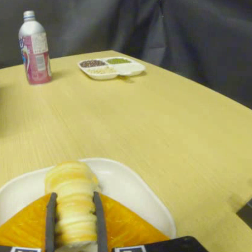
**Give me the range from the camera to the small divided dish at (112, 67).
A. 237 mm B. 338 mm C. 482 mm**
C

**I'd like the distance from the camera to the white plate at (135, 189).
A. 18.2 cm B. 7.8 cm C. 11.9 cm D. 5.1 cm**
A

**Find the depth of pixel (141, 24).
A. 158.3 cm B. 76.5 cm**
B

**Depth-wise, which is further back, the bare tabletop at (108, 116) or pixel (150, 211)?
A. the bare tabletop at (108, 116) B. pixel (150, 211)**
A

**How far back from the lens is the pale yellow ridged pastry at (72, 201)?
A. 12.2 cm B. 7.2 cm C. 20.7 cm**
A

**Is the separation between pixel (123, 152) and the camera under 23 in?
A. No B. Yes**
B

